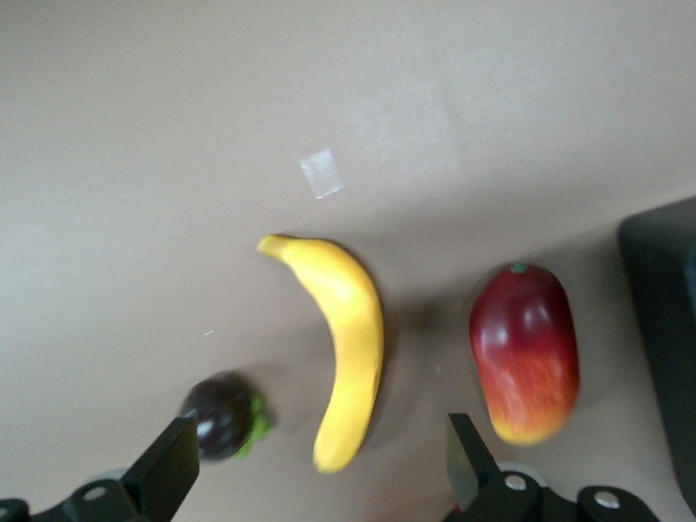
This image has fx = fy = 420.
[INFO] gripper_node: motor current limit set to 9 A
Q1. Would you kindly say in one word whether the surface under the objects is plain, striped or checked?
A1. Plain

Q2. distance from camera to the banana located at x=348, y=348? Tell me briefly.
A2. Roughly 11.4 in.

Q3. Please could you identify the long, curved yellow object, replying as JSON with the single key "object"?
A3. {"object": "banana"}

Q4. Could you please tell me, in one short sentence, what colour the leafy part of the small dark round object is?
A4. The leafy part is green.

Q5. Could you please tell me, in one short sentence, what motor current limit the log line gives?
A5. The motor current limit is 9 A.

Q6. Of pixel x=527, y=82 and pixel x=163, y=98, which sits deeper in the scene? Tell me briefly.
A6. Pixel x=163, y=98 is further.

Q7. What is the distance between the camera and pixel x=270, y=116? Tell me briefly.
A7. Looks like 11.5 in.

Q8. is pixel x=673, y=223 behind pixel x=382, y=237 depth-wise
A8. No.

